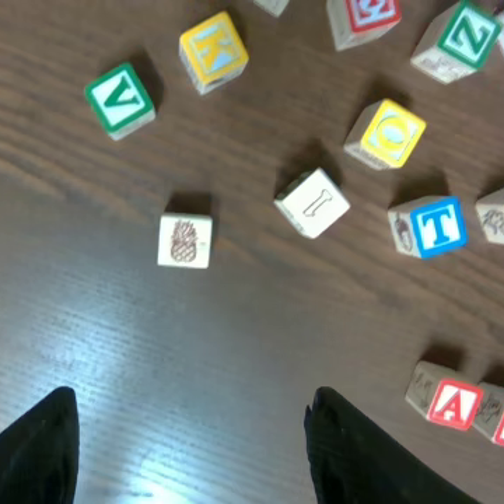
> If the cube at column 458, row 42 slides left in the image, does the sideways gap between it and the block at column 212, row 49 get smaller?
yes
> Reading across the image the way English is read, which one comes earlier, the cube at column 458, row 42 or the block at column 212, row 49?
the block
